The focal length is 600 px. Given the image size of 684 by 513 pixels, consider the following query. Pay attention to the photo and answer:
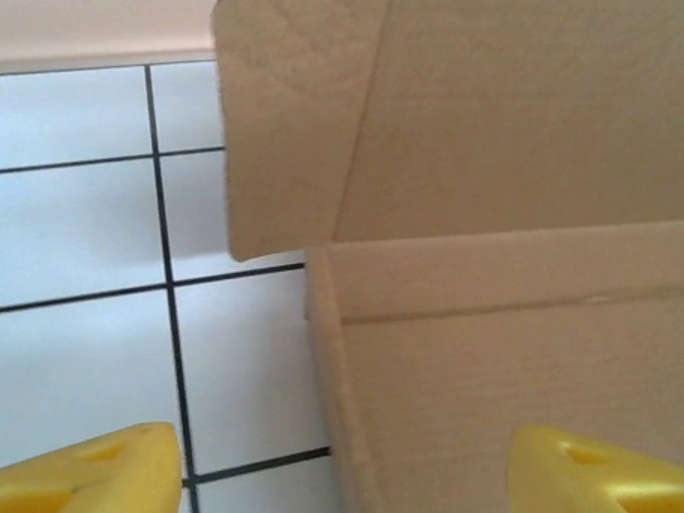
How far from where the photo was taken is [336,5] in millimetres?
143

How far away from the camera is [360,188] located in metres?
0.207

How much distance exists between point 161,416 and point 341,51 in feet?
0.580

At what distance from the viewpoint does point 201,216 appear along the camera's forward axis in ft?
1.085

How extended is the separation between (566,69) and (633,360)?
18.0cm

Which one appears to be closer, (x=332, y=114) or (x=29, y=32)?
(x=332, y=114)

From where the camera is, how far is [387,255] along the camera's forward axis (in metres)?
0.263

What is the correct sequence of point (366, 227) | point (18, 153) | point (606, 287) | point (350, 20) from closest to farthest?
point (350, 20) < point (366, 227) < point (606, 287) < point (18, 153)

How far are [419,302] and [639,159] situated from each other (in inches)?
4.64

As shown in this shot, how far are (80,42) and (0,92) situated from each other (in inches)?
2.87

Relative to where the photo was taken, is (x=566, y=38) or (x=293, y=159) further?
(x=293, y=159)

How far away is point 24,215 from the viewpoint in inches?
12.54

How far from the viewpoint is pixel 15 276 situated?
11.55 inches

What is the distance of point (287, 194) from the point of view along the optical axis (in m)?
0.199

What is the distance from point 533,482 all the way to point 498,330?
22.3 cm

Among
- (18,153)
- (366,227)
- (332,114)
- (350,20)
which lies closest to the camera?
(350,20)

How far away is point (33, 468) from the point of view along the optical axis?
0.075 meters

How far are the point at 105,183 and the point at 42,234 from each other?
0.154 ft

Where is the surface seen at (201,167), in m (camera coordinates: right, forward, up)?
(-0.085, 0.356, 0.054)

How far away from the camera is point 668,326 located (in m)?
0.314

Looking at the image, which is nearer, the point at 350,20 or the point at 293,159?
the point at 350,20

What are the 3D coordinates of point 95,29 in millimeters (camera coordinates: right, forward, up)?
(-180, 423, 166)

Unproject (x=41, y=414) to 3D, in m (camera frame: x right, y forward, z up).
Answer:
(-0.128, 0.251, -0.067)
